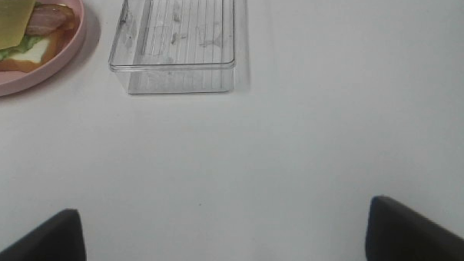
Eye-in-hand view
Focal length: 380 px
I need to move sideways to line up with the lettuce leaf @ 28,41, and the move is 8.4 in left.
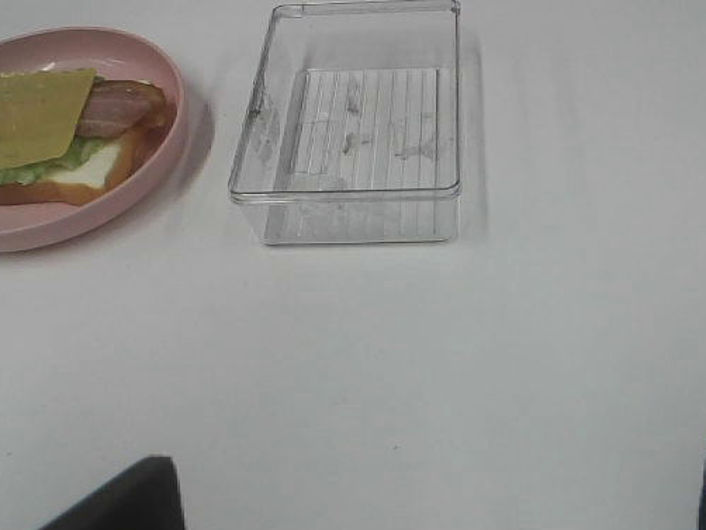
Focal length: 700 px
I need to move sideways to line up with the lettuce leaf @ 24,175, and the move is 9.6 in left.
